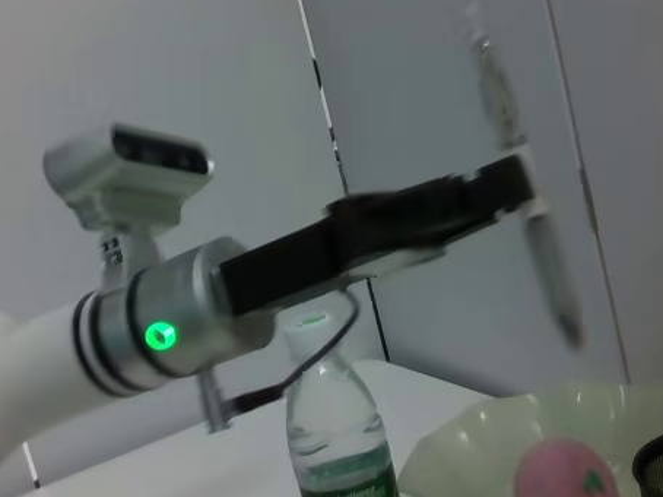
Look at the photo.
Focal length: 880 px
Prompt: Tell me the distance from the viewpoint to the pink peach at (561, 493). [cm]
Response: 55.0 centimetres

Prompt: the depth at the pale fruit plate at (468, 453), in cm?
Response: 62.4 centimetres

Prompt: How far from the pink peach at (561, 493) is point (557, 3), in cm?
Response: 32.2 centimetres

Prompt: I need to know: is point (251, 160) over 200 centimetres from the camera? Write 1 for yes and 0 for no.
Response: 0

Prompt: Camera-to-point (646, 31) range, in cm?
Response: 54.8 centimetres

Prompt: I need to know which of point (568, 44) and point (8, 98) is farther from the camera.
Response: Point (8, 98)

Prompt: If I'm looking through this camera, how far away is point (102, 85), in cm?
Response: 87.6 centimetres

